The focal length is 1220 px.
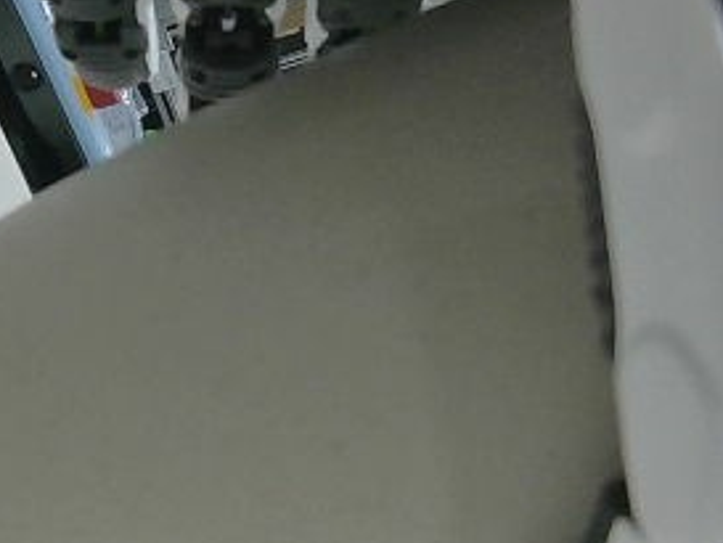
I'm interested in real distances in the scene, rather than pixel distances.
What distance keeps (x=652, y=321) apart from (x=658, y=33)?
0.065 feet

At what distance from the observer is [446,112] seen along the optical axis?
11.2cm

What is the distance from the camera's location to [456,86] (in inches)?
4.43

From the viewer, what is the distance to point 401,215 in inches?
4.29

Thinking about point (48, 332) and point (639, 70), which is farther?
point (48, 332)

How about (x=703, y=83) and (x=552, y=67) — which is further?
(x=552, y=67)

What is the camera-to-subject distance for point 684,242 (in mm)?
81

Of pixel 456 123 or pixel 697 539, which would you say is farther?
pixel 456 123

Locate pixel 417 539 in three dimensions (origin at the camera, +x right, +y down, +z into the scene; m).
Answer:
(0.005, 0.024, 0.112)

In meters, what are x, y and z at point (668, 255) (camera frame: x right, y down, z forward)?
(0.020, -0.001, 0.082)

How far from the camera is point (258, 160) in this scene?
0.117 meters

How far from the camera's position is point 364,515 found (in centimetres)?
11.2

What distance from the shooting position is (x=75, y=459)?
11.9cm

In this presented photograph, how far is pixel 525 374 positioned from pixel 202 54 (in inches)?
3.09

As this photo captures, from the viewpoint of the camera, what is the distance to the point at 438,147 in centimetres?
11.0

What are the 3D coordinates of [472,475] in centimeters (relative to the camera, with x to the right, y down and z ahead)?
(1.0, 1.8, 10.9)

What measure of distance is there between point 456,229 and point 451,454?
0.020 m

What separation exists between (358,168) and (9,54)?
1.883 feet

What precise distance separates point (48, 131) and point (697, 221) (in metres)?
0.626

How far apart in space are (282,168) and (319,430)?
2.5 cm

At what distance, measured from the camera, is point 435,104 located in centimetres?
11.2
